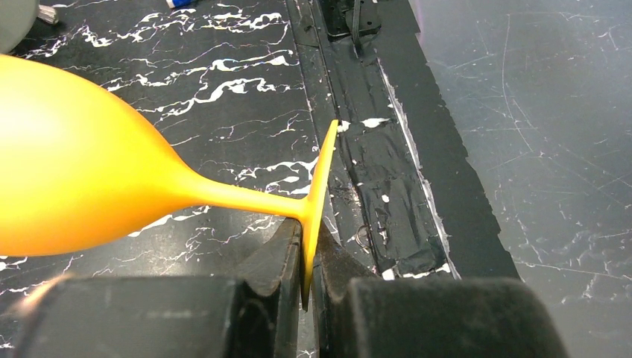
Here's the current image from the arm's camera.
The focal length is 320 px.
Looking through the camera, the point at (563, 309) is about 26.7 cm away.
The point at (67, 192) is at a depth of 10.5 cm.
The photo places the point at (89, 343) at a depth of 3.0 cm.
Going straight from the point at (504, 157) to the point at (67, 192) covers 35.7 cm.
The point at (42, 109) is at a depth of 10.4 cm.
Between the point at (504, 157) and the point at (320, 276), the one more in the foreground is the point at (320, 276).
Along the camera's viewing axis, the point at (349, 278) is 7.8 cm out.
